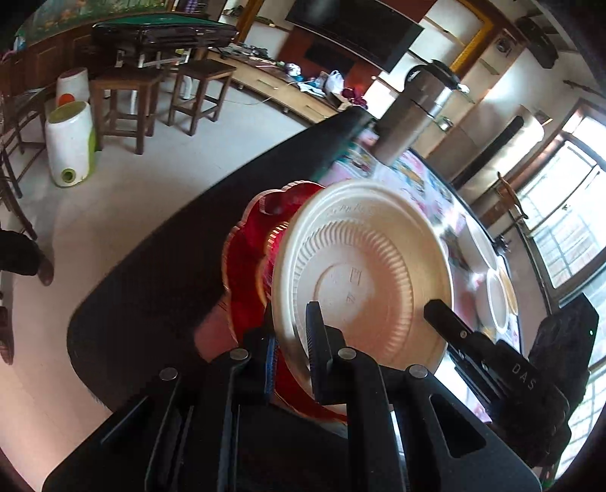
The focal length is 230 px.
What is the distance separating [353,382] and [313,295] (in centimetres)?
8.8

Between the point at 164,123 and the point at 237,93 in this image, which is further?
the point at 237,93

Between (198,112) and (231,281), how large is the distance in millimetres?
1557

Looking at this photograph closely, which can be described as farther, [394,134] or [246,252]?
[394,134]

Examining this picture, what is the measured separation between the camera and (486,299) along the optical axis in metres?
0.298

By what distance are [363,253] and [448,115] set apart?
252.2 cm

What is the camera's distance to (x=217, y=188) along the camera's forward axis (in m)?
0.218

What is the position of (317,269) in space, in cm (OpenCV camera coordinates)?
(1.7, 1.4, 15.4)

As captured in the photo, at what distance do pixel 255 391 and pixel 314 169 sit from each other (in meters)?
0.292

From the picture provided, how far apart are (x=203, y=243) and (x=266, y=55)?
2.849 metres

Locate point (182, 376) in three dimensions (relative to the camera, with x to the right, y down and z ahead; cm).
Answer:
(-3.7, 4.4, 6.4)

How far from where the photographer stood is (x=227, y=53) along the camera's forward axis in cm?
125.6

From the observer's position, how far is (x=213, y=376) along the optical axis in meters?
0.063

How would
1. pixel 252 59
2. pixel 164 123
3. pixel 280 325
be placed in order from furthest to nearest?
pixel 252 59 > pixel 164 123 > pixel 280 325

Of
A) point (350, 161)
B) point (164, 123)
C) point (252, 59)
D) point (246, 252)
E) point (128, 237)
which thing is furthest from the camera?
point (252, 59)

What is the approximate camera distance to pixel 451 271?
0.355 metres

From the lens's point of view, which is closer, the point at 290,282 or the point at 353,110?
the point at 290,282

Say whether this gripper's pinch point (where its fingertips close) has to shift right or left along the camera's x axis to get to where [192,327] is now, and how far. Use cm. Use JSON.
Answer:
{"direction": "left", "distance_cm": 6.6}

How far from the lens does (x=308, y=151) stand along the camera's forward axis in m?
0.331

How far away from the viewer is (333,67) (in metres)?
1.900

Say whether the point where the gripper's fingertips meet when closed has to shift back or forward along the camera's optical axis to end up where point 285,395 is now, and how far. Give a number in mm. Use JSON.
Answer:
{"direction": "back", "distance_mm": 24}

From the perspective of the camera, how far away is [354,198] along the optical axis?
0.474 feet

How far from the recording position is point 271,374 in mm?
71

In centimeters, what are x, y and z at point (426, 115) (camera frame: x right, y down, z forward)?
(26.8, -26.2, 35.2)

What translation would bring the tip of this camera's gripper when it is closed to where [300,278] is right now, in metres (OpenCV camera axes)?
(0.006, -0.016, 0.014)

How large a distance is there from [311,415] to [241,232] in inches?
4.73

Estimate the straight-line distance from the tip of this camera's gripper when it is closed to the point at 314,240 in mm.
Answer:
47
